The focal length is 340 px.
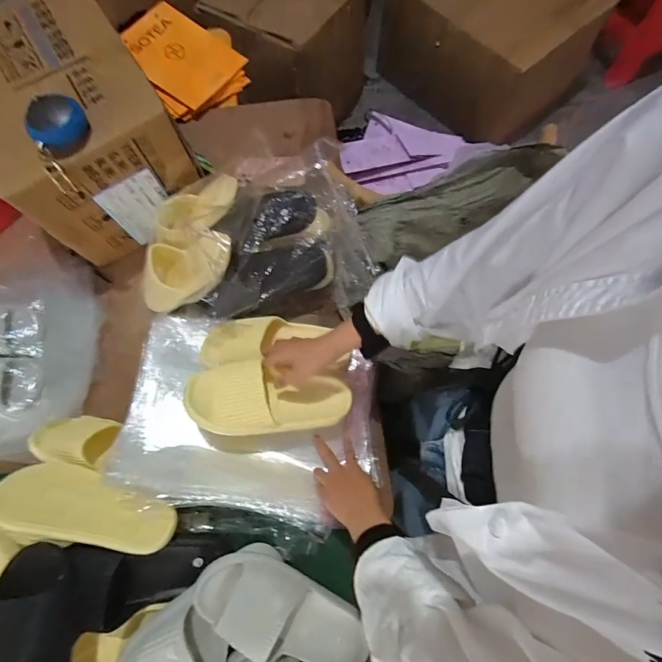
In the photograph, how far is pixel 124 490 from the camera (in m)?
0.501

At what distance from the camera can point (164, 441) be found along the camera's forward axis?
551mm

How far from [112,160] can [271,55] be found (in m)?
0.870

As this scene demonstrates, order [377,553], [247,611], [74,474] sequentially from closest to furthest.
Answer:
1. [377,553]
2. [247,611]
3. [74,474]

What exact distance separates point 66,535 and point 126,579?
0.107 meters

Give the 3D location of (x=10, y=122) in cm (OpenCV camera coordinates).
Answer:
(-47.5, -30.8, 51.1)

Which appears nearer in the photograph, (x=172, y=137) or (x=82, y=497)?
(x=82, y=497)

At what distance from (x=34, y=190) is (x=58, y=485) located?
17.24 inches

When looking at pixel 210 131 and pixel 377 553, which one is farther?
pixel 210 131

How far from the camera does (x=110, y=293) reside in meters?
0.693

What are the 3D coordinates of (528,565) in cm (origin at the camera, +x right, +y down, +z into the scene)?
(11.0, 13.1, 18.9)

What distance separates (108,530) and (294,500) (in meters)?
0.266

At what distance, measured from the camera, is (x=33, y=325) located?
64.0cm

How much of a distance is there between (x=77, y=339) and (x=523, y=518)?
768 millimetres

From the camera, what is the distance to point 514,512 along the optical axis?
0.666 feet

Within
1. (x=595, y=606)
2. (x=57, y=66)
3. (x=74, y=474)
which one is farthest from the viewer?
(x=57, y=66)

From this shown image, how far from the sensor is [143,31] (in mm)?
812

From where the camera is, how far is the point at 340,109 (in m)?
1.390

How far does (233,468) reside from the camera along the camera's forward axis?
0.546 meters

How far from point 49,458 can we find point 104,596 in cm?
22.0

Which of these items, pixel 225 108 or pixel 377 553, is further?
pixel 225 108

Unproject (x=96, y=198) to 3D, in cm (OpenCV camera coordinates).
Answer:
(-39.5, -22.1, 57.8)

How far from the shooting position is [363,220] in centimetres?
65.5
